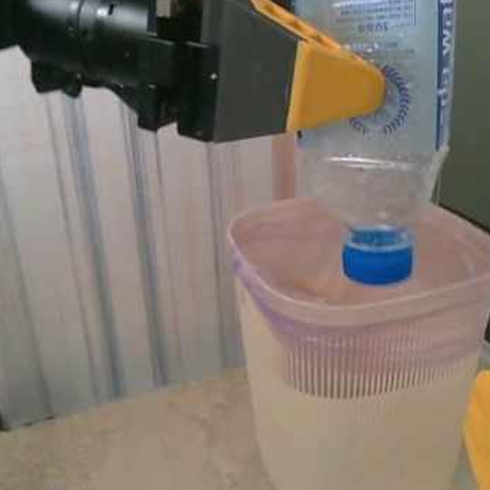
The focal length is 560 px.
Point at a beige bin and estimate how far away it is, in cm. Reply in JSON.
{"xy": [360, 372], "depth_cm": 49.6}
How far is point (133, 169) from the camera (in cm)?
79.1
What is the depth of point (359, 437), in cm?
52.7
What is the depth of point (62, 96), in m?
0.730
